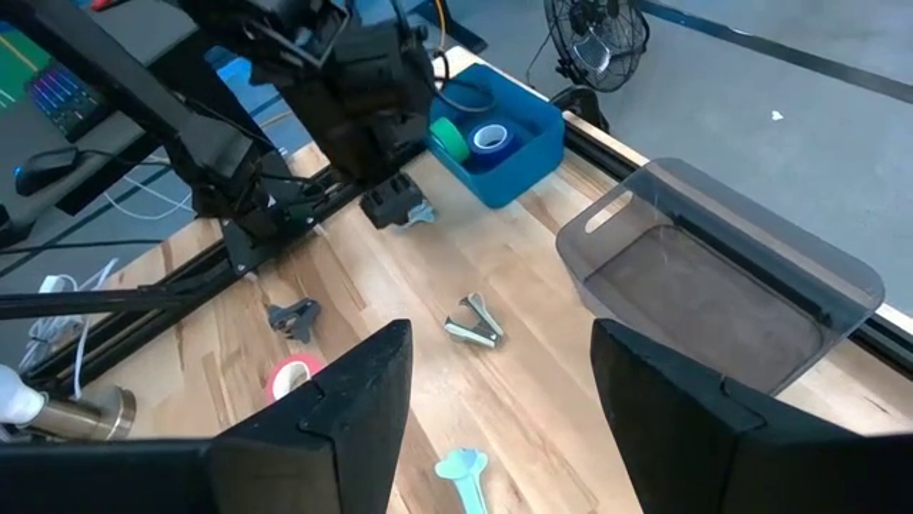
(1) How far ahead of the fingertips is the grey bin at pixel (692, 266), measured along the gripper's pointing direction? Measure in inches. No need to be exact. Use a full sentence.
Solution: The forward distance from the fingertips along the tool axis to the grey bin at pixel (692, 266) is 12 in.
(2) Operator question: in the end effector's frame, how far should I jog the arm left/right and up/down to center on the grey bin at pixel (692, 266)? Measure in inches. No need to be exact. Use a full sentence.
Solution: In the gripper's own frame, pointing the fingers straight at the grey bin at pixel (692, 266) calls for a shift of 8 in right and 4 in down.
